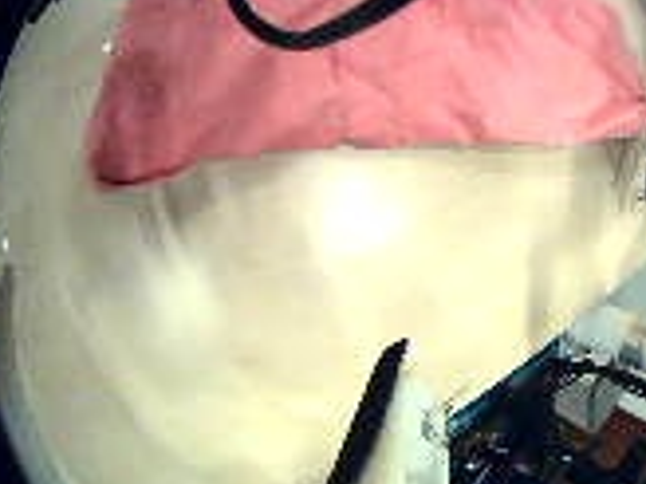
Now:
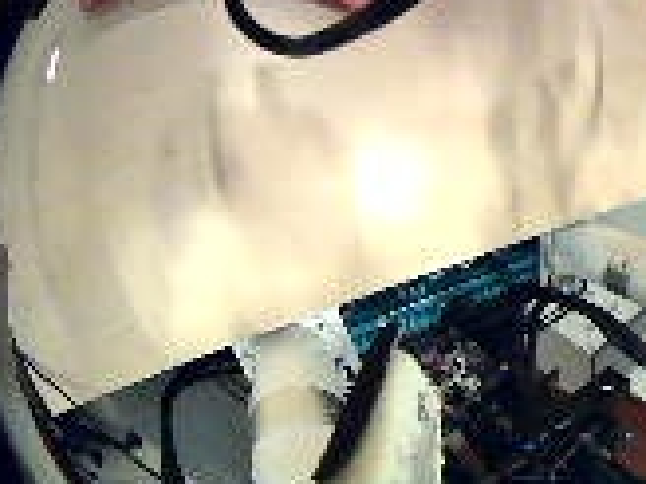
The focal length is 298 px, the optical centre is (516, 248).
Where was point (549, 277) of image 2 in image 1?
[567, 351]
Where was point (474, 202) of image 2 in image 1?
[516, 326]
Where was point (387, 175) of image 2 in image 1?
[452, 331]
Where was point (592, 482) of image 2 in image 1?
out of view
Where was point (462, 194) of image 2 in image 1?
[507, 323]
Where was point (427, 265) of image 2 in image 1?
[482, 384]
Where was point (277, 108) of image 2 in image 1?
[352, 306]
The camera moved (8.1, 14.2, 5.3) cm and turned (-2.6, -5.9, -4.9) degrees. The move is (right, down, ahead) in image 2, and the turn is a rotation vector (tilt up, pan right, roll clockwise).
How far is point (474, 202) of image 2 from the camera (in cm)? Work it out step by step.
In image 1: (516, 326)
Lens distortion: small
Corrected for the turn = (516, 326) rotated by (2.6, 5.9, 4.9) degrees = (541, 313)
Shift in y = 313 - 202 = 111 px
Pixels from centre = 313 - 248 = 65 px
Depth = (focal length * move down - pixels from centre * move ahead) / shift = (298 * 14.2 - 65 * 5.3) / 111 = (4231.6 - 344.5) / 111 = 3887.1 / 111 = 35.0 cm
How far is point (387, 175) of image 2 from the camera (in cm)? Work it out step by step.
In image 1: (452, 331)
Lens distortion: too large to triangulate
Depth ~ 27.1 cm
